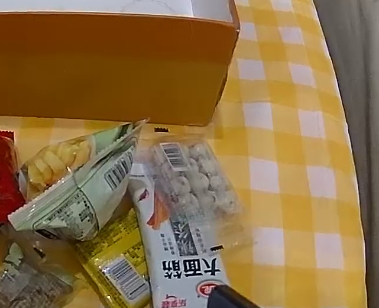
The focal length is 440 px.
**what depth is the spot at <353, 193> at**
386 mm.

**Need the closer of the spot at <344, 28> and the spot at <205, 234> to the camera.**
The spot at <205, 234>.

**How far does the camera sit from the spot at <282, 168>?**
382 mm.

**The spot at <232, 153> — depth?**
380 mm.

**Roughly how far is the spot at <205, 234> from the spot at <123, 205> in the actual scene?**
64 mm.

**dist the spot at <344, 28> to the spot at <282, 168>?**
454 mm.

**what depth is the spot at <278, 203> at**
362 mm.

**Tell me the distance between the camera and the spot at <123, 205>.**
326 mm.

